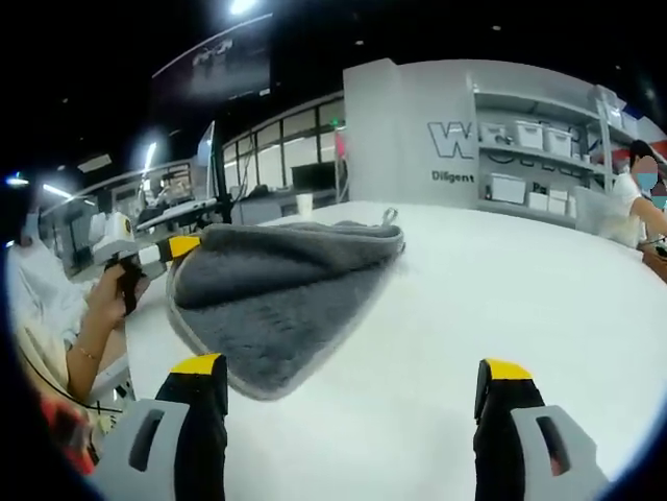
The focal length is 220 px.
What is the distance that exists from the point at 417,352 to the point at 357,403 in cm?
7.2

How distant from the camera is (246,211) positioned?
242.5cm

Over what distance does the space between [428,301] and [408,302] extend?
27 millimetres

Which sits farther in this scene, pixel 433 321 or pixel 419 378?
pixel 433 321

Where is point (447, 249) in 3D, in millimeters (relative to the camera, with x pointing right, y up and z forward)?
(207, 22, 415)

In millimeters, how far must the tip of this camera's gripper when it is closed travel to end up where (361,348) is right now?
64

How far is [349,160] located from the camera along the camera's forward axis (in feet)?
8.98

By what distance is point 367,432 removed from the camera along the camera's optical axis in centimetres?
10.8

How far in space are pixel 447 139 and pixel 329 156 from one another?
211.1cm

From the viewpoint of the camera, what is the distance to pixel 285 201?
2.17m

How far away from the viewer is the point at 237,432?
0.10 m

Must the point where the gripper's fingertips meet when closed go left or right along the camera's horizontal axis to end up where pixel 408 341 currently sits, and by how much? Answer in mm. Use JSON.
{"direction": "right", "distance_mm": 46}

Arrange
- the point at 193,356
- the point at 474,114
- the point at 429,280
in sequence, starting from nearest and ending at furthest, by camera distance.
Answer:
the point at 193,356
the point at 429,280
the point at 474,114

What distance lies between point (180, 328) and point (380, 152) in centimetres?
284.9

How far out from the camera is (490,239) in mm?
473

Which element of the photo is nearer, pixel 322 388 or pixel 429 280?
pixel 322 388

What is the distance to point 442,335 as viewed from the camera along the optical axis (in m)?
0.19

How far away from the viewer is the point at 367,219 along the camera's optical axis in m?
0.73

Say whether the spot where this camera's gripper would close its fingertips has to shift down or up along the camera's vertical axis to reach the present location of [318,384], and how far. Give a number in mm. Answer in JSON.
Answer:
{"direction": "down", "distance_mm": 40}

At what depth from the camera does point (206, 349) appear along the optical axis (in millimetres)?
173

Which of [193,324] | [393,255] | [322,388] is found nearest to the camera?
[322,388]

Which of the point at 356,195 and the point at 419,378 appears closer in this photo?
the point at 419,378

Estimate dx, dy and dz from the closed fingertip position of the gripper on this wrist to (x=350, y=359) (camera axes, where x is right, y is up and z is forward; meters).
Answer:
(-0.007, -0.029, 0.046)

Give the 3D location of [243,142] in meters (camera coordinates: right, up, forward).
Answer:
(-2.606, 2.999, 4.553)

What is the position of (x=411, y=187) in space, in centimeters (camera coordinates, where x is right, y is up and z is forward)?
(82.0, 92.4, 258.3)

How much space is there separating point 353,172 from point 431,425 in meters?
2.97

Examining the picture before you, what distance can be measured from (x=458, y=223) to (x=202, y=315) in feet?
2.31
